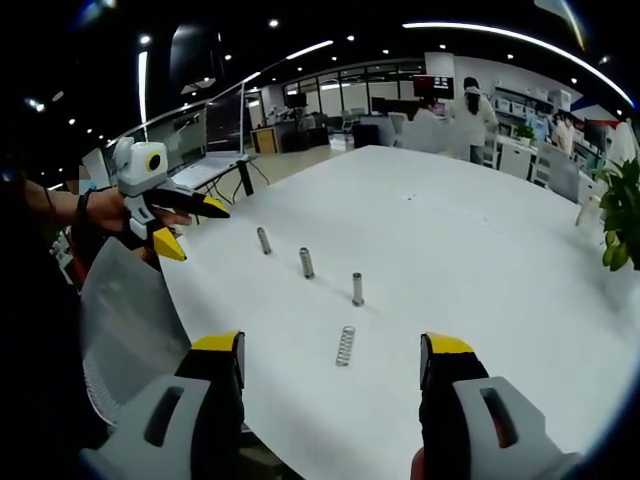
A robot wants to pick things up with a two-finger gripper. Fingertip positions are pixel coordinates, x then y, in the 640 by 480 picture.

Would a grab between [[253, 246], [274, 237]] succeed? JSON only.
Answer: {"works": true}

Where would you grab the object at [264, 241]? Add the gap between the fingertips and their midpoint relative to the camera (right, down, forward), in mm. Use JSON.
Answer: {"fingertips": [[251, 247], [277, 237]], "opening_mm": 57, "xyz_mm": [-126, -5, 404]}

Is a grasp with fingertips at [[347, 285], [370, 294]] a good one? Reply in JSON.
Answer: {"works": true}

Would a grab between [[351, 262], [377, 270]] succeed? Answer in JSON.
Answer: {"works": false, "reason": "misses"}

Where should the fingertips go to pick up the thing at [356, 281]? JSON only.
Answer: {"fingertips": [[341, 293], [373, 288]]}

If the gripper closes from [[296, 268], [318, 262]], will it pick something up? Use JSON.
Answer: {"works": true}

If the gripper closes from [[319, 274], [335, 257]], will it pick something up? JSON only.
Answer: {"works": false, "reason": "misses"}

